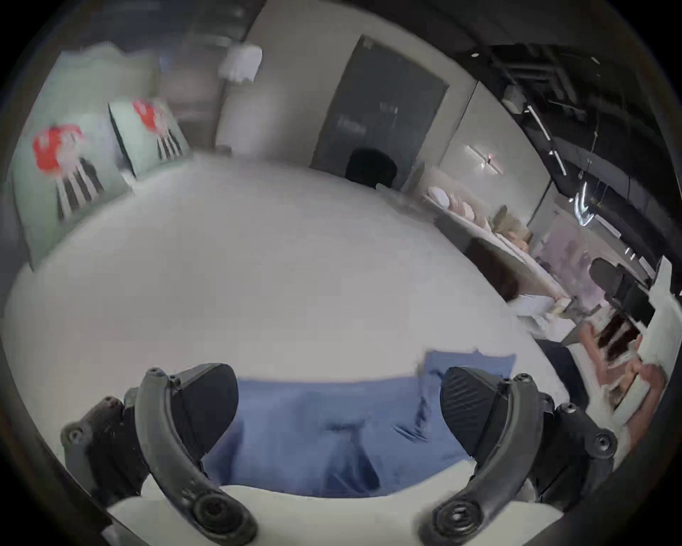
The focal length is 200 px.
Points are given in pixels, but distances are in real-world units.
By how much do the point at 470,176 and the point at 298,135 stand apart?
113.94 inches

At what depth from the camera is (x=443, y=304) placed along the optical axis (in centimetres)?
46.1

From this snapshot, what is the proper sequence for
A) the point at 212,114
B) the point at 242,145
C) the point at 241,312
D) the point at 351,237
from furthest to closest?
the point at 242,145
the point at 212,114
the point at 351,237
the point at 241,312

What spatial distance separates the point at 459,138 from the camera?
240.1cm

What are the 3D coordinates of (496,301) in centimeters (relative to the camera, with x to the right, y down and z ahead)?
(59.9, 11.3, 63.0)

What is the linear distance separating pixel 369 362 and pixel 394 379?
0.042 metres

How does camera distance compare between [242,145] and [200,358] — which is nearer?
[200,358]

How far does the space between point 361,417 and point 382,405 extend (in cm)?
3.2

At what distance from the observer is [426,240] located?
832 mm

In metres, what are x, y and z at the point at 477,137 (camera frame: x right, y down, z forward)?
(2.278, -2.270, 2.373)

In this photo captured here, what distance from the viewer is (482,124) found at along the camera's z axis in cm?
222.7

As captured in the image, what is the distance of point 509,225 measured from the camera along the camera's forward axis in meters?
3.501

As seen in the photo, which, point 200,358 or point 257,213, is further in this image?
point 257,213

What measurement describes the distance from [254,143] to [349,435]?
288.2cm

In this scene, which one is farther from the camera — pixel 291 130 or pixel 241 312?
pixel 291 130

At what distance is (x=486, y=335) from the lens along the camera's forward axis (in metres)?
0.421

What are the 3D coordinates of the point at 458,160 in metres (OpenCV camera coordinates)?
(1.930, -1.858, 2.647)

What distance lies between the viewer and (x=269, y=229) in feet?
1.459

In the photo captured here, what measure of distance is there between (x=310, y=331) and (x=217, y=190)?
0.537 metres

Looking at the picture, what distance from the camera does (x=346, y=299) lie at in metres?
0.354

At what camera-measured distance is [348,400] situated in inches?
8.15

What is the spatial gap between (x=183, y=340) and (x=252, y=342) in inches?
3.58

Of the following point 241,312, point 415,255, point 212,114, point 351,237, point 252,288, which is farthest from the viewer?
point 212,114
